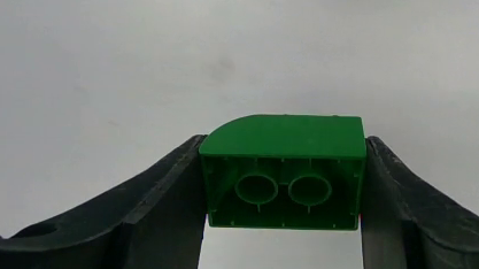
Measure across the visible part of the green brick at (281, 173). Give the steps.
Real size ≈ 3.5 cm
Edges: (280, 227), (283, 115)
Apparent size = √((283 − 280)² + (227 − 115)²) = 112 px
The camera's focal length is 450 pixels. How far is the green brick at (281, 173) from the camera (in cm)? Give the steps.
Depth = focal length × real size / apparent size = 450 × 3.5 / 112 = 14.1 cm
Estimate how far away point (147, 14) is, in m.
0.29
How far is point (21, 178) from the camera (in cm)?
30.0
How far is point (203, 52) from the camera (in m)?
0.29
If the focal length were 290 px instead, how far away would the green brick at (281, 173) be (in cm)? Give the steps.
Depth = focal length × real size / apparent size = 290 × 3.5 / 112 = 9.1 cm
